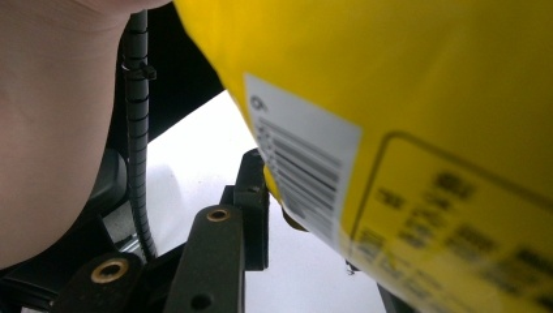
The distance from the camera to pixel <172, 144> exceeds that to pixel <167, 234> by 10cm.
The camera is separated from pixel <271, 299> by 20cm.
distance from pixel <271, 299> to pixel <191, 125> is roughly 27cm
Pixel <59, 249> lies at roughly 28cm from the camera.
